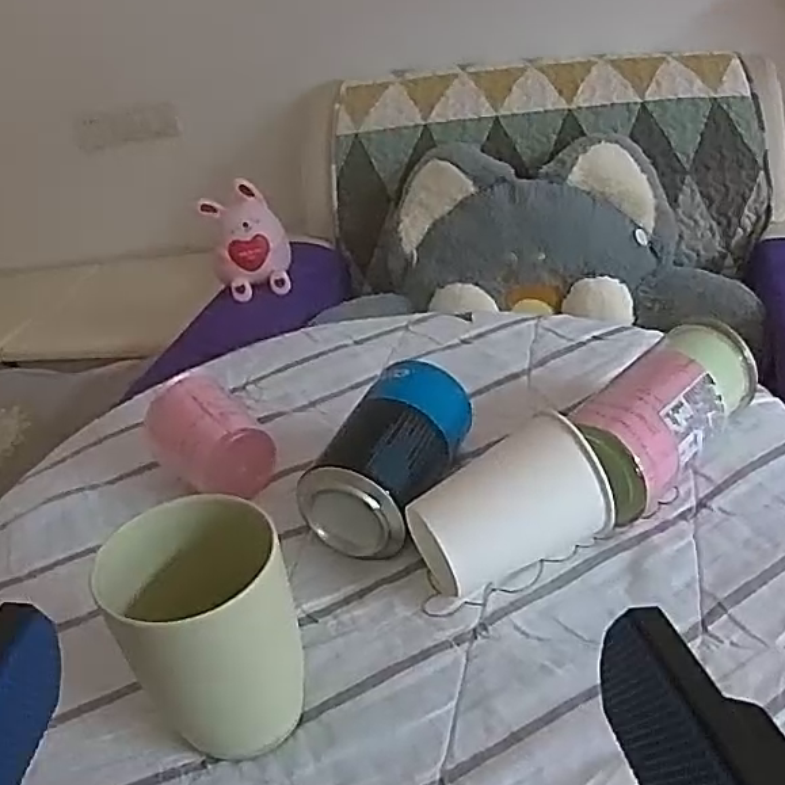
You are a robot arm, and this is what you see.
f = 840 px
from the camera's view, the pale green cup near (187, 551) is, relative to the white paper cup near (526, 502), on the left.
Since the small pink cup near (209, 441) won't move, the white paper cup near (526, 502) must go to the left in the image to meet it.
